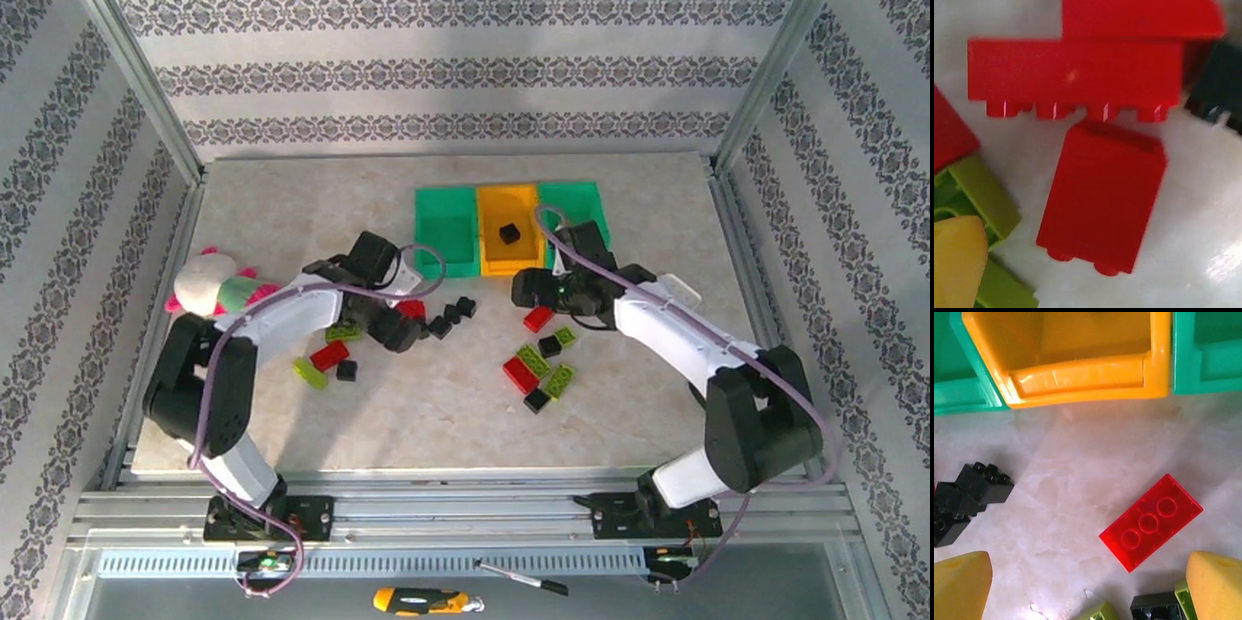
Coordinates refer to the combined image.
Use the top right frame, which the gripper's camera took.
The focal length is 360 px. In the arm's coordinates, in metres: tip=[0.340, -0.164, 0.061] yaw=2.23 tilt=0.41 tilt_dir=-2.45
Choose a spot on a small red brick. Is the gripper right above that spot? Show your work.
Small red brick: pixel (1102, 208)
Going straight down, the gripper lands at: (1136, 216)
Error right in the picture ≈ -0.011 m
Error up in the picture ≈ 0.002 m
Picture right, in the arm's axes = (cos(yaw), sin(yaw)) = (cos(2.23), sin(2.23)) = (-0.612, 0.790)
Picture up, in the arm's axes = (-sin(yaw), cos(yaw)) = (-0.790, -0.612)
Move = error right · picture right + error up · picture up = -0.011 · (-0.612, 0.790) + 0.002 · (-0.790, -0.612) = (0.005, -0.010) m
Target = tip + move = (0.340, -0.164) + (0.005, -0.010) = (0.345, -0.174) m
Length of the move = √(0.005² + (-0.010)²) = 0.011 m
Lined up (within 0.02 m)? 0.011 < 0.02, so yes
